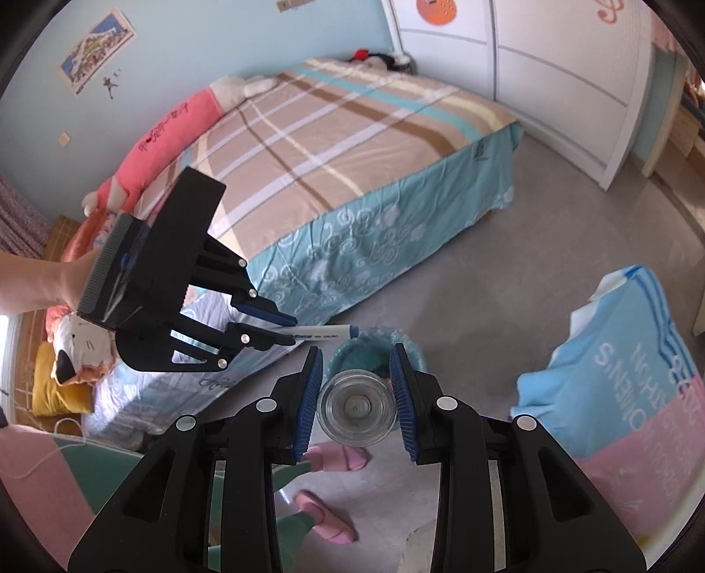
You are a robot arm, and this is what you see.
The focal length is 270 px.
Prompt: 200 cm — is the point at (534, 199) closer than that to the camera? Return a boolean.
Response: True

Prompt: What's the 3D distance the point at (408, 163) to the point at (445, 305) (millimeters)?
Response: About 495 mm

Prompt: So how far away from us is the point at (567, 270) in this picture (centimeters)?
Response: About 80.6 cm

